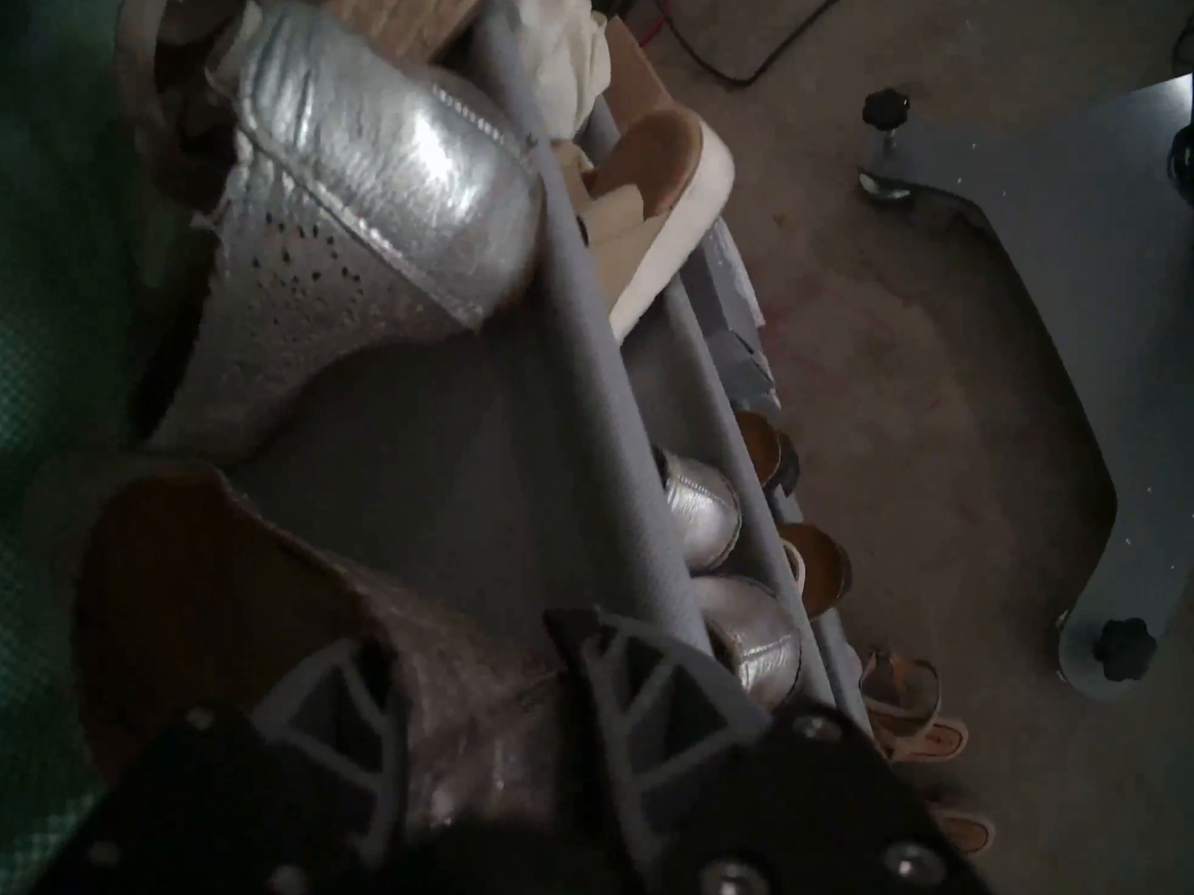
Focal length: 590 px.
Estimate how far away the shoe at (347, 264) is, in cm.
13.1
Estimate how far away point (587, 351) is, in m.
0.141
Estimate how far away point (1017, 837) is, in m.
0.510
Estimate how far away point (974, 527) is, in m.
0.630
